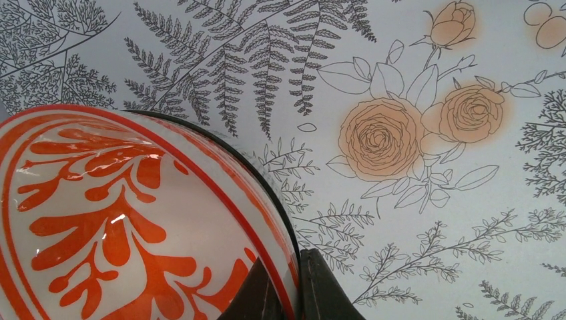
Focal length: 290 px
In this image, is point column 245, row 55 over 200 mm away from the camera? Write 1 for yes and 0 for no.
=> 0
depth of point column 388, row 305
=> 160 mm.
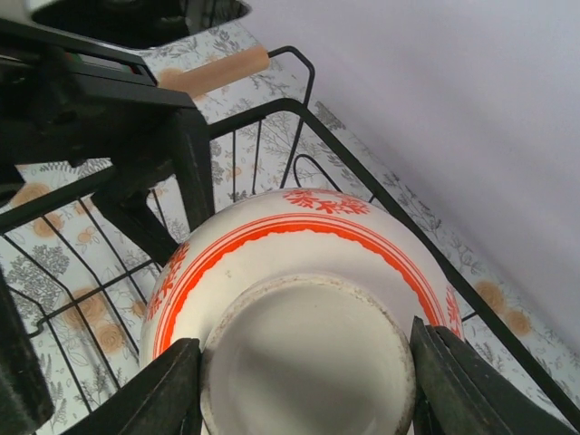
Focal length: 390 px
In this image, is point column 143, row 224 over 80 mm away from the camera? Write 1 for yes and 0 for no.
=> 1
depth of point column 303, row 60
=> 519 mm.
